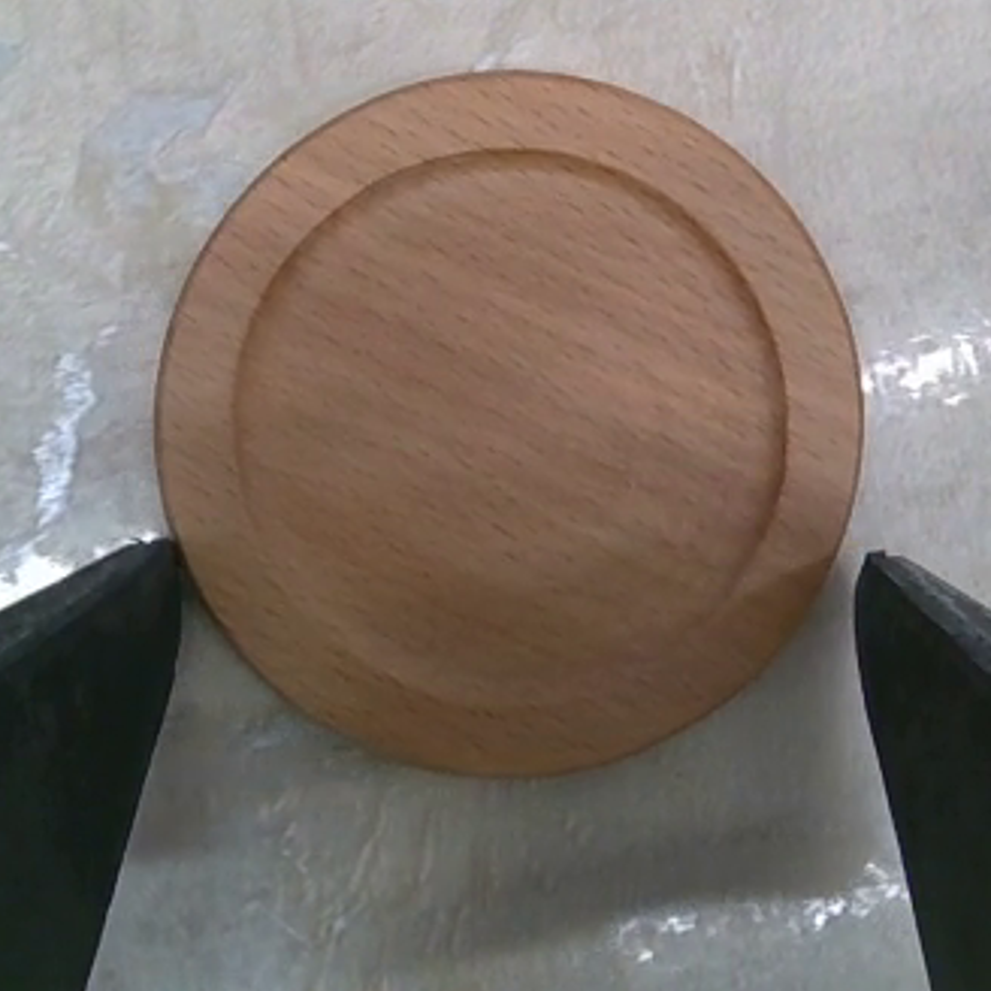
Input: Ignore everything else; how wide is the tan coaster? Measure in inches. Return JSON.
Output: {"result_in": 3.4}
Input: What's the distance from my viewpoint to the tan coaster? Measure in inches. Return JSON.
Output: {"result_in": 5.8}
